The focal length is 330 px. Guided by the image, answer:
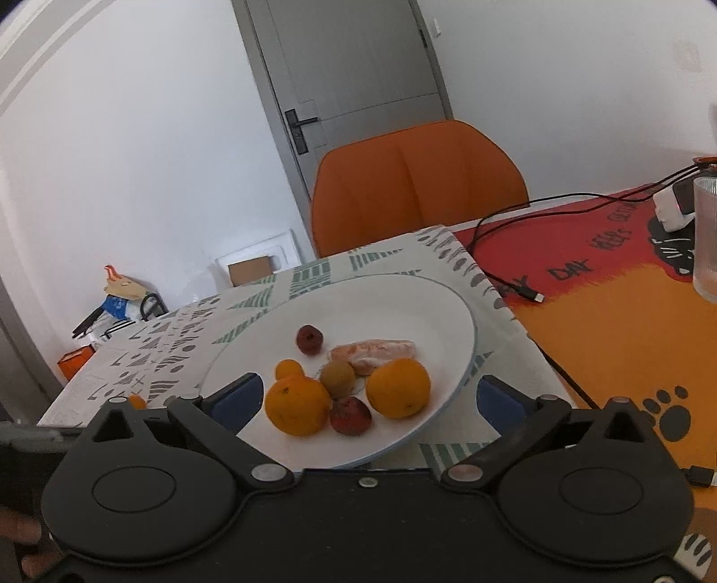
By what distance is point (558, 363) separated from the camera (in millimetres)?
201

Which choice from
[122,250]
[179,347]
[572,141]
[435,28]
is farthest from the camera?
[122,250]

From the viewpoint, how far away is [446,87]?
1375mm

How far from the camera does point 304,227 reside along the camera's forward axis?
5.432 ft

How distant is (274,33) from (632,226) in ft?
5.488

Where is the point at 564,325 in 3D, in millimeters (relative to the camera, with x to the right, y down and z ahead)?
(155, 23, 232)

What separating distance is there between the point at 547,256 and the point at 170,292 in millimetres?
1952

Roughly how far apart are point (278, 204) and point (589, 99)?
4.653 ft

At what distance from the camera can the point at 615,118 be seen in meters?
0.507

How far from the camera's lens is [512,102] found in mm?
913

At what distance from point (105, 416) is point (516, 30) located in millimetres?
1137

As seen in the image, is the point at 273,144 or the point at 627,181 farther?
the point at 273,144

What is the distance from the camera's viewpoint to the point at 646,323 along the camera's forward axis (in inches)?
7.73

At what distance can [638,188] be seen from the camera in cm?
42.7

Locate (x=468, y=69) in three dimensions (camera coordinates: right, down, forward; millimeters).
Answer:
(407, -927, 1090)

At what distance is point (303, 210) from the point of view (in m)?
1.609

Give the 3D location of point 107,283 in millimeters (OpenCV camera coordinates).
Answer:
(-1548, -82, 1545)

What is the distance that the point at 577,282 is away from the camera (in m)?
0.275

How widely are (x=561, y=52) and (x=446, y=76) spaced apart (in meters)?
0.886

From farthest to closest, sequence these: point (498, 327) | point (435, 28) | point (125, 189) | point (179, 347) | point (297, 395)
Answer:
point (125, 189), point (435, 28), point (179, 347), point (498, 327), point (297, 395)

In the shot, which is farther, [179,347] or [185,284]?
[185,284]

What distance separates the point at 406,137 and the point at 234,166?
43.81 inches

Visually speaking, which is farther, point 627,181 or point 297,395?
point 627,181
